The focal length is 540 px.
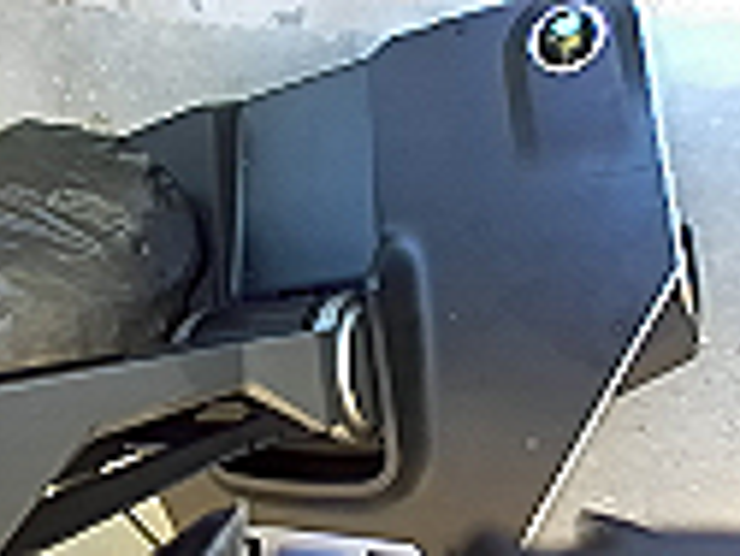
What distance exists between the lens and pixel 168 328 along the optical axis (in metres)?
0.496

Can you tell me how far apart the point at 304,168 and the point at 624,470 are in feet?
1.724

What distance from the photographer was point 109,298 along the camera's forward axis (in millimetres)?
422

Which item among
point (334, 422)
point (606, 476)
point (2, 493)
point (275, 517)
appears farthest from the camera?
point (606, 476)

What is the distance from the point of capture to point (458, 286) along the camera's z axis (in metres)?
0.459

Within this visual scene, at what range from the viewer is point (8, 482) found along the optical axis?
7.70 inches

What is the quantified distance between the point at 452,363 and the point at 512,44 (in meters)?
0.269

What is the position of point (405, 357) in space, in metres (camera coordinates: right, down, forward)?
(0.030, 0.068, 0.458)

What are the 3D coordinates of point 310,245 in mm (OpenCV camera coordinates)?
(-64, -35, 571)

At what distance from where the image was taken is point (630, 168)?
0.417m

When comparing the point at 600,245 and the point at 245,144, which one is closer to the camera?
the point at 600,245

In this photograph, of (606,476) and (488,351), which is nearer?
(488,351)

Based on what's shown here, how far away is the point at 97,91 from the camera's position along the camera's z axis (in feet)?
3.230

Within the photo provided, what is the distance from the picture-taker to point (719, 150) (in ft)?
2.018

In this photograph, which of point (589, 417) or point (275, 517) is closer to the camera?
point (589, 417)

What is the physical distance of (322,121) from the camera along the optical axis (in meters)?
0.578

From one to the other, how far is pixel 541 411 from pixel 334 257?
24.8 cm

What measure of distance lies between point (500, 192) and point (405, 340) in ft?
0.485

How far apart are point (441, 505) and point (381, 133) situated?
1.097 feet

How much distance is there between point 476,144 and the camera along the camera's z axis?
463mm

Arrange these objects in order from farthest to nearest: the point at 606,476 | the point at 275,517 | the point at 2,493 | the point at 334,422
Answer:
the point at 606,476 → the point at 275,517 → the point at 334,422 → the point at 2,493

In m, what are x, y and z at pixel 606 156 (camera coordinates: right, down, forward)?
(0.182, -0.094, 0.424)

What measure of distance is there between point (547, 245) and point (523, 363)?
97 mm
